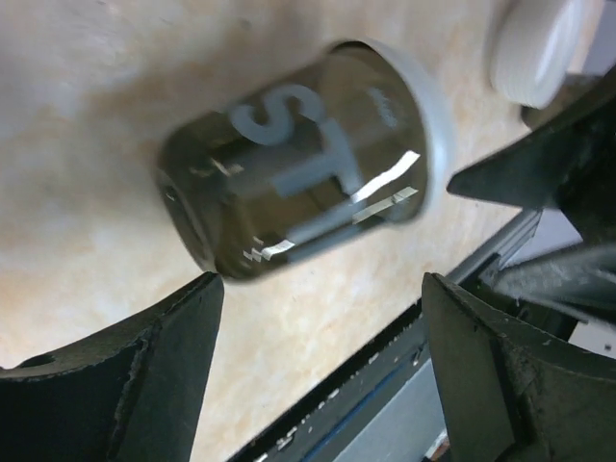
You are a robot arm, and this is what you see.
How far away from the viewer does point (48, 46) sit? In this image, the depth of point (48, 46) is roughly 5.2 inches.
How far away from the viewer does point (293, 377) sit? In this image, the depth of point (293, 377) is roughly 13.1 inches.
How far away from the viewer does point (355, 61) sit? In this image, the depth of point (355, 61) is roughly 6.2 inches.
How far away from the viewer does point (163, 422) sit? In this image, the depth of point (163, 422) is roughly 3.8 inches.
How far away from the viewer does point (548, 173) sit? In this image, the depth of point (548, 173) is roughly 8.9 inches.
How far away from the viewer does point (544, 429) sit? In this image, the depth of point (544, 429) is roughly 2.6 inches.
